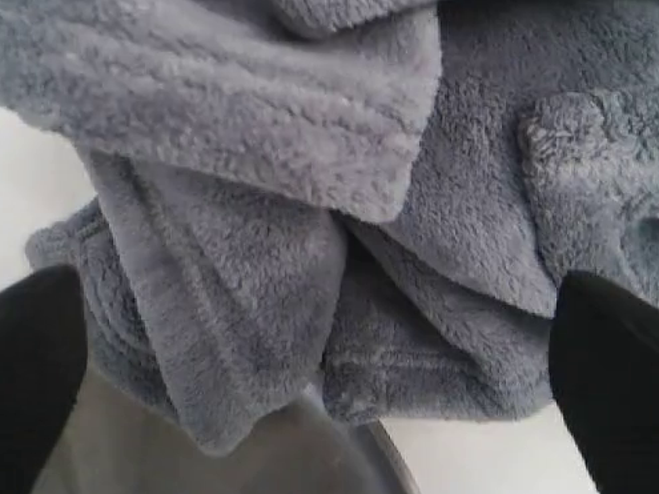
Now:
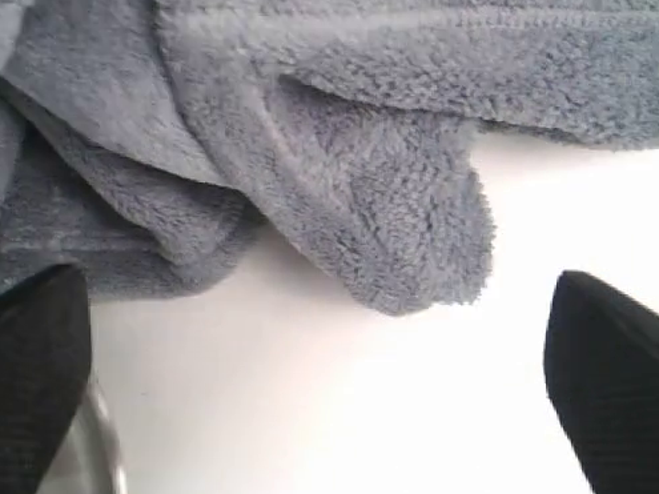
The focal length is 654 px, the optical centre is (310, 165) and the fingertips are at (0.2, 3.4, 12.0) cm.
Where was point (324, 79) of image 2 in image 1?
out of view
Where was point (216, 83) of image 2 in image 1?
[587, 228]
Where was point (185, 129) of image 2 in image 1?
[542, 269]
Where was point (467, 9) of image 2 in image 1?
out of view
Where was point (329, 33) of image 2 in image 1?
out of view
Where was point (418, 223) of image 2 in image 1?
out of view
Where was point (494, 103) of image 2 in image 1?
out of view
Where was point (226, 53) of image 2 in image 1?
[600, 200]
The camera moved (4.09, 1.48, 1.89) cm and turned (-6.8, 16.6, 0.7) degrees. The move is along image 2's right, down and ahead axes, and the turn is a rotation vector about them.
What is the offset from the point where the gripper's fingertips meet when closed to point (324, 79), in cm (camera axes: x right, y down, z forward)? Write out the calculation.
In image 1: out of view, so can't triangulate
Depth ~ 16.2 cm
Right of the camera = (x - centre x) * depth / focal length = (324 - 310) * 16.2 / 654 = 0.3 cm
Down from the camera = (y - centre y) * depth / focal length = (79 - 165) * 16.2 / 654 = -2.1 cm
From the fingertips = (right, down, depth) - fingertips = (0.3, -2.1, 16.2) - (0.2, 3.4, 12.0) = (0.1, -5.5, 4.2) cm
Between the fingers? no
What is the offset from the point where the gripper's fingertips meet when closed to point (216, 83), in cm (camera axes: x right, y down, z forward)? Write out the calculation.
In image 1: (587, 228)
Lens distortion: small
Without the rotation = (587, 228) rotated by (6.8, -16.6, -0.7) degrees = (382, 146)
Disparity in x = 382 - 216 = 166 px
Pixels from centre = 382 - 310 = 72 px
Depth = (focal length * move right - pixels from centre * move ahead) / disparity = (654 * 4.09 - 72 * 1.89) / 166 = (2674.86 - 136.08) / 166 = 2538.78 / 166 = 15.3 cm
Right of the camera = (x - centre x) * depth / focal length = (216 - 310) * 15.3 / 654 = -2.2 cm
Down from the camera = (y - centre y) * depth / focal length = (83 - 165) * 15.3 / 654 = -1.9 cm
From the fingertips = (right, down, depth) - fingertips = (-2.2, -1.9, 15.3) - (0.2, 3.4, 12.0) = (-2.4, -5.3, 3.3) cm
Between the fingers? no
